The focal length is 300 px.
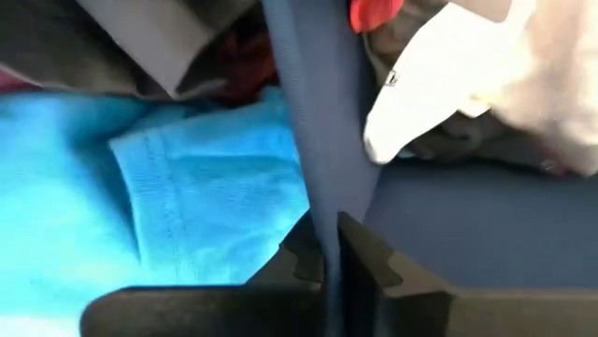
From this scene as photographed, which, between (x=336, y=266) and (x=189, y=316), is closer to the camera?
(x=189, y=316)

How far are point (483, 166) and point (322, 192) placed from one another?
16.9 cm

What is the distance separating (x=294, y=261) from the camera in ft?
0.22

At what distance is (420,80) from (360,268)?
0.371 feet

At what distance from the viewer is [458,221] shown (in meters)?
0.18

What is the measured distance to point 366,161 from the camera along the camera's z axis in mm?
159

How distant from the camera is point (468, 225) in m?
0.18

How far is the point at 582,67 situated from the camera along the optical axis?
14.7 centimetres

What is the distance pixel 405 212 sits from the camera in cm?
17.9

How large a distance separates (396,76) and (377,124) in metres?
0.03

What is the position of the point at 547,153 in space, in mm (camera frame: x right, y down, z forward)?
(155, -10, 188)

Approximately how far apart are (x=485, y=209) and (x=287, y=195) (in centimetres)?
12.9

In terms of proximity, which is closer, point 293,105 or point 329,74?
point 293,105

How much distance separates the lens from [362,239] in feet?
0.27

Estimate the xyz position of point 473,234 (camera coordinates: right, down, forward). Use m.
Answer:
(0.099, 0.037, 0.172)

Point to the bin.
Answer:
(322, 122)

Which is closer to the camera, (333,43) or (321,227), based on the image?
(321,227)

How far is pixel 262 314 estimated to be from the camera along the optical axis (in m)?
0.04
